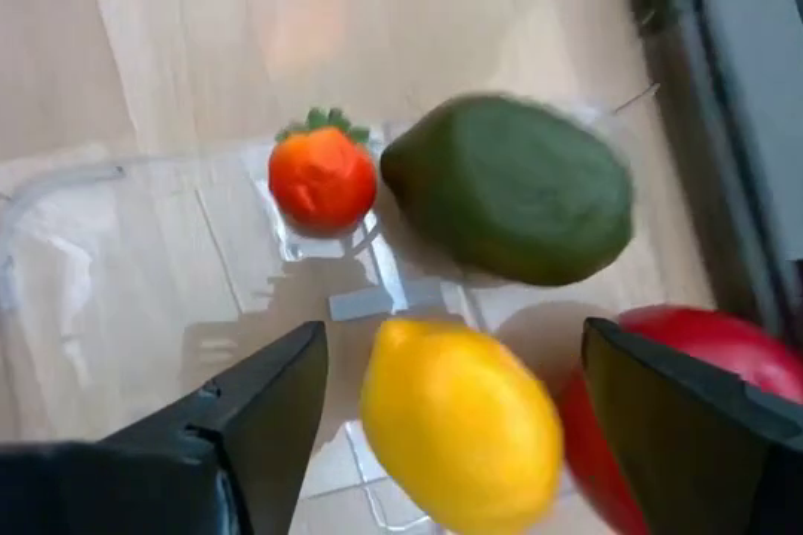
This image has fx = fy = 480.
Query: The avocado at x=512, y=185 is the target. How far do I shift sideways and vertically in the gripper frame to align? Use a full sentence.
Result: To line the gripper up with the avocado at x=512, y=185 in its own frame, it should move 0.8 inches right and 1.2 inches up.
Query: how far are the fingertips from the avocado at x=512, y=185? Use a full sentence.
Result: The distance separating the avocado at x=512, y=185 from the fingertips is 2.0 inches.
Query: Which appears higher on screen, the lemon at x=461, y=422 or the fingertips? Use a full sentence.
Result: The fingertips are higher in the frame.
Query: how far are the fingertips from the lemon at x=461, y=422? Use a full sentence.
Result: The distance separating the lemon at x=461, y=422 from the fingertips is 0.7 inches.
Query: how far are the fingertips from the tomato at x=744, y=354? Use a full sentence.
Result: The distance separating the tomato at x=744, y=354 from the fingertips is 2.8 inches.
